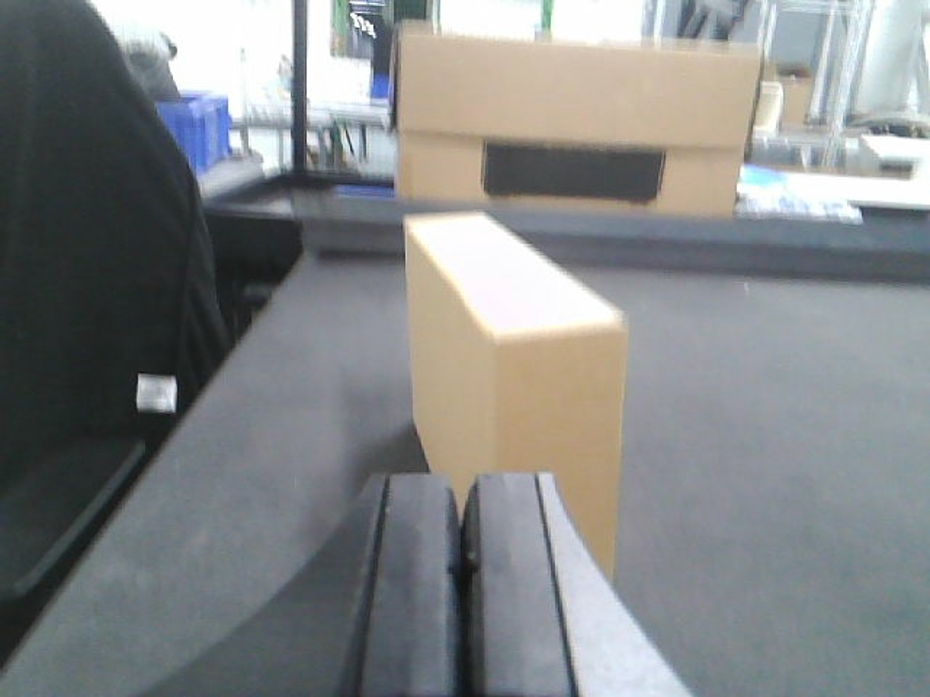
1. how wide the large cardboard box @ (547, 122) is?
About 0.199 m across.
